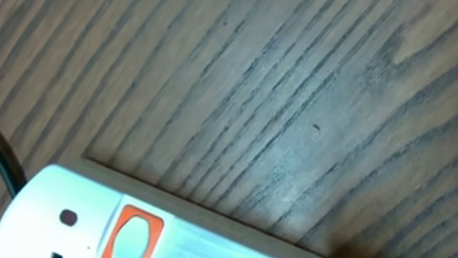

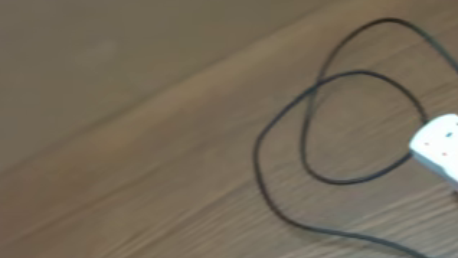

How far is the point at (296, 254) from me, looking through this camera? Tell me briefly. Around 20.1 inches.
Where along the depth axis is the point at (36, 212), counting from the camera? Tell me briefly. Depth: 29.5 inches.
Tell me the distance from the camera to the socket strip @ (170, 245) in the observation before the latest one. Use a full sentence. The camera is 6.0 inches from the socket strip @ (170, 245) in the observation before the latest one.
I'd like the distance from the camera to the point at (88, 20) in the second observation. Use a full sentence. The point at (88, 20) in the second observation sits about 27.6 inches away.
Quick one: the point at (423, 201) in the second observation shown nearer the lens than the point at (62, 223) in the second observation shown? yes
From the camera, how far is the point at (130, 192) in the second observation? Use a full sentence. The point at (130, 192) in the second observation sits about 26.9 inches away.
